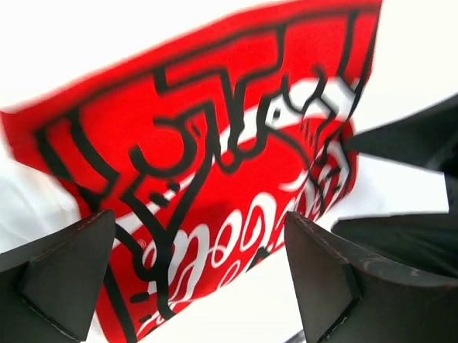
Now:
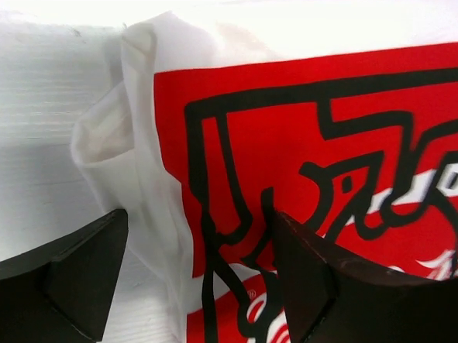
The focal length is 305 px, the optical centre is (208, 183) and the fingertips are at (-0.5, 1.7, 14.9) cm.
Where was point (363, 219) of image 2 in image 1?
[220, 157]
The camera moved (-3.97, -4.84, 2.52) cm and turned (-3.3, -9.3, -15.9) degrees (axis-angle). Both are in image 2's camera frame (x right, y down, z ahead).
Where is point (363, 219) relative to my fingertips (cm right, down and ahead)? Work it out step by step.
Match in image 1: (220, 157)
Lens distortion: small
Corrected for the turn = (220, 157) rotated by (3.3, 9.3, 15.9) degrees = (279, 150)
Parallax in x = 279 - 363 = -84 px
Pixels from centre = 279 - 208 = 71 px
Depth = (focal length * move right - pixels from centre * move ahead) / parallax = (305 * (-3.97) - 71 * 2.52) / (-84) = (-1210.85 - 178.92) / (-84) = -1389.77 / (-84) = 16.5 cm
Right of the camera = (x - centre x) * depth / focal length = (363 - 208) * 16.5 / 305 = 8.4 cm
Down from the camera = (y - centre y) * depth / focal length = (219 - 183) * 16.5 / 305 = 1.9 cm
Offset = (right, down, depth) - fingertips = (8.4, 1.9, 16.5) - (-0.5, 1.7, 14.9) = (8.9, 0.2, 1.6) cm
Would the fingertips close on that exact spot? no
